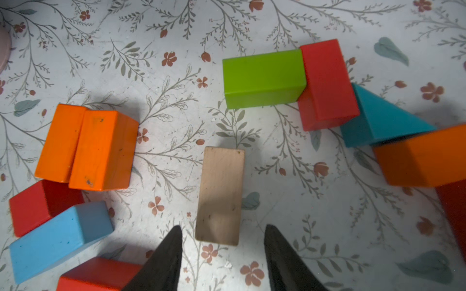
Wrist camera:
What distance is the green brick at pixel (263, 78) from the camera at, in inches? Somewhere near 4.8 in.
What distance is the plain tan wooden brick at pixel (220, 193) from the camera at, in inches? Somewhere near 4.4 in.
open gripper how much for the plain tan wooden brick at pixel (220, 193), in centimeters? Looks like 2.9 cm.
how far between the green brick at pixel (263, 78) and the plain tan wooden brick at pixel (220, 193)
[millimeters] About 84 mm apart.
